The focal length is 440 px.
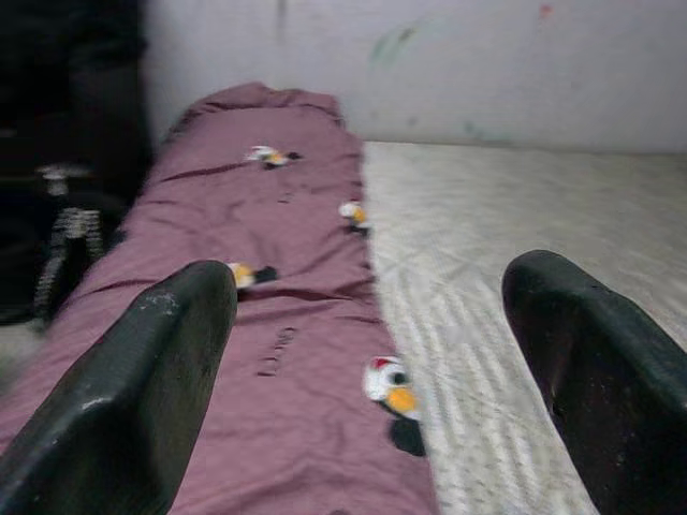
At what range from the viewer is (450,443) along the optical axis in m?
0.50

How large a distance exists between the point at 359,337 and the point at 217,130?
741mm

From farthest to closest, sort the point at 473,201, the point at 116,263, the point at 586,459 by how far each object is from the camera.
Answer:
the point at 473,201, the point at 116,263, the point at 586,459

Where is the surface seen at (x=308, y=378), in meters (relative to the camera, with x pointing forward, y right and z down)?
(0.529, -0.044, 0.146)

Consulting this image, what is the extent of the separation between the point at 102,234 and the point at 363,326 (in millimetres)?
710

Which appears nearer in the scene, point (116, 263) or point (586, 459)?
point (586, 459)

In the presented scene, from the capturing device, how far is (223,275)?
96 mm

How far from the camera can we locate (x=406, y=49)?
1.23 m

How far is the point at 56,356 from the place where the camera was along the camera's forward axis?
0.55m

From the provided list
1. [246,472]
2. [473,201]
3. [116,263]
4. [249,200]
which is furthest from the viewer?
[473,201]

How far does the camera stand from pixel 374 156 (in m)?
1.23

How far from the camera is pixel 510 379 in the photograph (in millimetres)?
578

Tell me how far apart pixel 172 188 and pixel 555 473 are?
32.62 inches

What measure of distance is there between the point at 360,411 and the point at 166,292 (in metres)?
0.45

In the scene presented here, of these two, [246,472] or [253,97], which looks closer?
[246,472]

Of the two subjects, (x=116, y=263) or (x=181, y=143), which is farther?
(x=181, y=143)

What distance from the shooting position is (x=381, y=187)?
41.67 inches

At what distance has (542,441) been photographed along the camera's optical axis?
0.50 meters

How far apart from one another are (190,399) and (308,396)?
0.45m

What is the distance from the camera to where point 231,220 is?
827 millimetres

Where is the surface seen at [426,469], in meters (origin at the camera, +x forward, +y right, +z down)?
(0.456, 0.085, 0.221)

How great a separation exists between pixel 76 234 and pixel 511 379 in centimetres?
93.7

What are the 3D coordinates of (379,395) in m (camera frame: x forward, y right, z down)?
(0.518, 0.041, 0.163)
